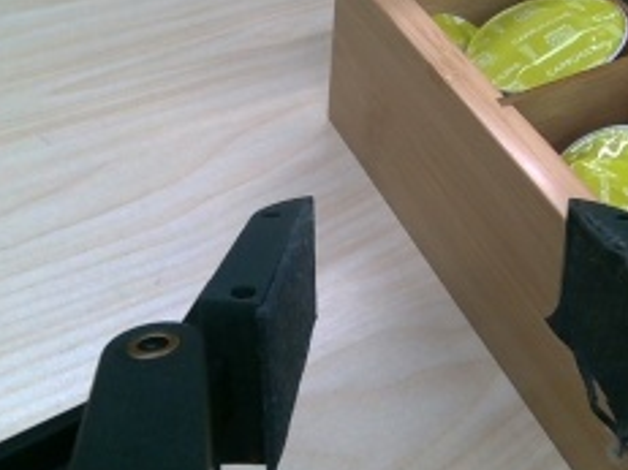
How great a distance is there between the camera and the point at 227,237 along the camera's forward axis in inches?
8.60

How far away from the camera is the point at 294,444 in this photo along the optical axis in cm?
17.7

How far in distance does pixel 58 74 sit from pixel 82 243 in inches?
3.59

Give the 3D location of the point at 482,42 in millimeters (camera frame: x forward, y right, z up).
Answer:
(198, 59, 68)

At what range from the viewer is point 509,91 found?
0.590ft

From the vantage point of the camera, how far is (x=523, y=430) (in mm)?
179

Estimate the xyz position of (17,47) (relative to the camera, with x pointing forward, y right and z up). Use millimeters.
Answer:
(274, -129, 83)

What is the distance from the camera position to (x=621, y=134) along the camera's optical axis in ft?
0.563

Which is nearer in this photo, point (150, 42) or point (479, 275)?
point (479, 275)

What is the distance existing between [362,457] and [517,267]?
72 mm

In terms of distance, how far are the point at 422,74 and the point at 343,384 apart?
0.099m

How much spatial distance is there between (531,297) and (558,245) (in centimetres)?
2.4

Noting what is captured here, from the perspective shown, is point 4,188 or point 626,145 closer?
point 626,145

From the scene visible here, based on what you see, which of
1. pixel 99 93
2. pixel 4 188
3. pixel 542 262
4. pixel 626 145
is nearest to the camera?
pixel 542 262

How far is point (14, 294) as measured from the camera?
0.671ft

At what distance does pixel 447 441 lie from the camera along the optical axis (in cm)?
17.7

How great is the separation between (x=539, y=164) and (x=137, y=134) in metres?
0.166

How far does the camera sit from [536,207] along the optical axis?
0.142 meters

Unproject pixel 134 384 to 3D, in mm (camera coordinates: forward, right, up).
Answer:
(65, -18, -16)

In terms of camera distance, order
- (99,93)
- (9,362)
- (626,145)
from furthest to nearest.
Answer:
(99,93), (9,362), (626,145)

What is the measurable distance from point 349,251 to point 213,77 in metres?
0.108

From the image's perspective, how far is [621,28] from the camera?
173 mm

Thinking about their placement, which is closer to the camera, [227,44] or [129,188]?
[129,188]
